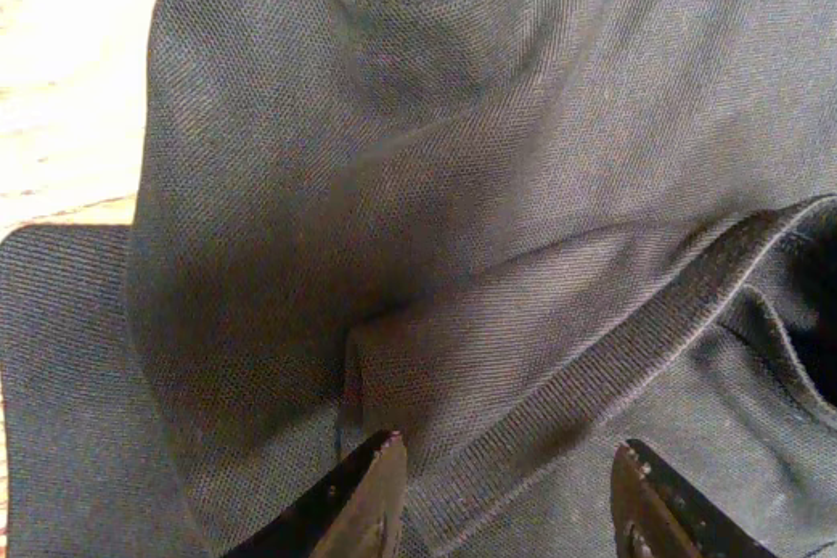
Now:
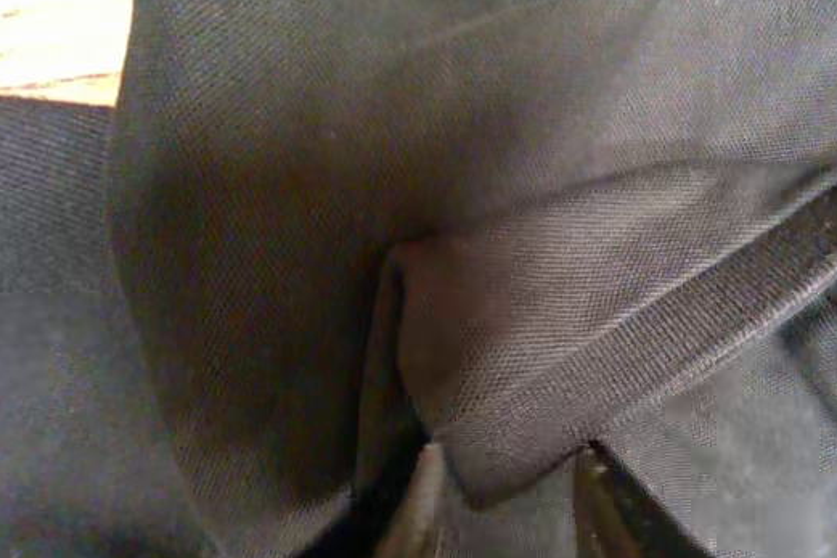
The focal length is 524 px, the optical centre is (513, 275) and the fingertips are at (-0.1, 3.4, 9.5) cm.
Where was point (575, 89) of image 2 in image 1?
[496, 179]
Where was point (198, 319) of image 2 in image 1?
[204, 388]
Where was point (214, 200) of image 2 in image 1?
[212, 295]
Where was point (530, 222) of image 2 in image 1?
[470, 302]
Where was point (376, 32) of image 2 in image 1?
[331, 150]
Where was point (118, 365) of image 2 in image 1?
[138, 435]
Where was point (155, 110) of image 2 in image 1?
[163, 230]
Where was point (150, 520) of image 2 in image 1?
out of view
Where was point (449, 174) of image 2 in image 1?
[397, 260]
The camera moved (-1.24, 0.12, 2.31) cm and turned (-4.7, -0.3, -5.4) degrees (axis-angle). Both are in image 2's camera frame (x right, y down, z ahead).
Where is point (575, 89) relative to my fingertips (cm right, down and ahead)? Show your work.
In image 1: (496, 179)
Lens distortion: small
With the camera's turn undone = (496, 179) rotated by (4.7, 0.3, 5.4) degrees = (510, 133)
Disparity in x = 510 - 575 = -65 px
Pixels from centre = 510 - 513 = -3 px
Depth = (focal length · move right - pixels from centre · move ahead) / disparity = (524 · (-1.24) - (-3) · 2.31) / (-65) = (-649.76 - (-6.93)) / (-65) = -642.83 / (-65) = 9.9 cm
Right of the camera = (x - centre x) · depth / focal length = (575 - 513) · 9.9 / 524 = 1.2 cm
Down from the camera = (y - centre y) · depth / focal length = (89 - 275) · 9.9 / 524 = -3.5 cm
Offset = (right, down, depth) - fingertips = (1.2, -3.5, 9.9) - (-0.1, 3.4, 9.5) = (1.3, -6.9, 0.4) cm
Would closing now pinch that exact spot? no
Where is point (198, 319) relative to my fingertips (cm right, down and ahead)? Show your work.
In image 1: (204, 388)
Lens distortion: small
With the camera's turn undone = (204, 388) rotated by (4.7, 0.3, 5.4) degrees = (204, 315)
Disparity in x = 204 - 198 = 6 px, too small to triangulate
Estimated depth ≈ 10.0 cm
Right of the camera = (x - centre x) · depth / focal length = (198 - 513) · 10.0 / 524 = -6.0 cm
Down from the camera = (y - centre y) · depth / focal length = (319 - 275) · 10.0 / 524 = 0.8 cm
Offset = (right, down, depth) - fingertips = (-6.0, 0.8, 10.0) - (-0.1, 3.4, 9.5) = (-5.9, -2.6, 0.5) cm
Would closing now pinch that exact spot? no
